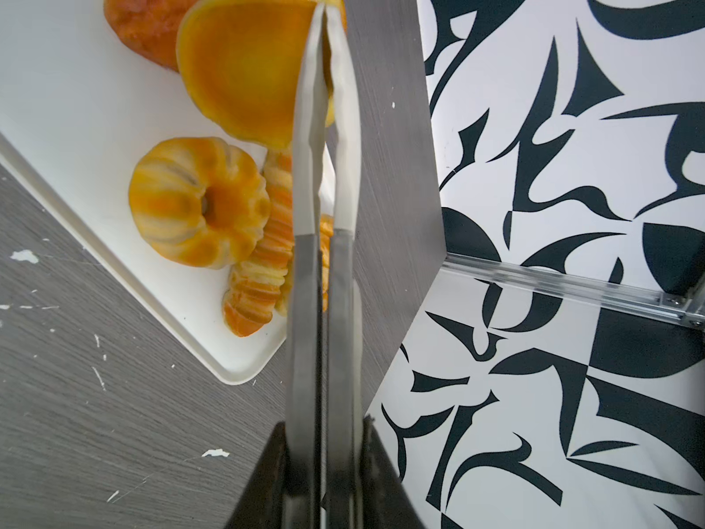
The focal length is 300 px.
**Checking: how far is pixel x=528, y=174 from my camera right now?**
56 cm

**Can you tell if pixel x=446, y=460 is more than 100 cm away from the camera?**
no

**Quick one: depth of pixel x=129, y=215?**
19 cm

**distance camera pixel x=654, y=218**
52 cm

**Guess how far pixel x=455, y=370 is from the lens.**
63 cm

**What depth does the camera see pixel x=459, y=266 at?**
77 cm

